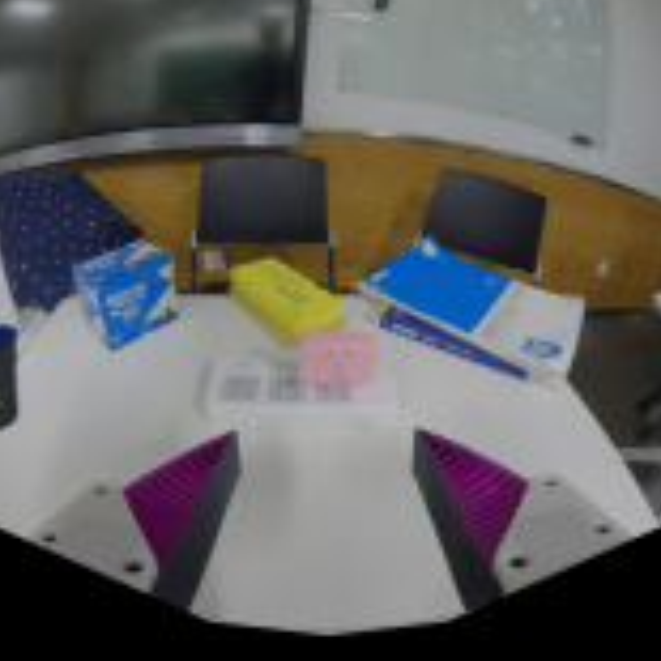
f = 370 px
<question>Of the spot at pixel (351, 249) and the spot at pixel (219, 87), which has the smaller depth?</question>
<answer>The spot at pixel (219, 87).</answer>
<question>How far does the spot at pixel (351, 249) sit from the spot at pixel (573, 95)?</question>
<answer>Approx. 140.5 centimetres.</answer>
<question>What distance separates the spot at pixel (573, 95) from the camera?</question>
<answer>Approx. 125.6 centimetres.</answer>
<question>What's the camera's distance to the spot at pixel (513, 407)?</question>
<answer>Approx. 38.1 centimetres.</answer>
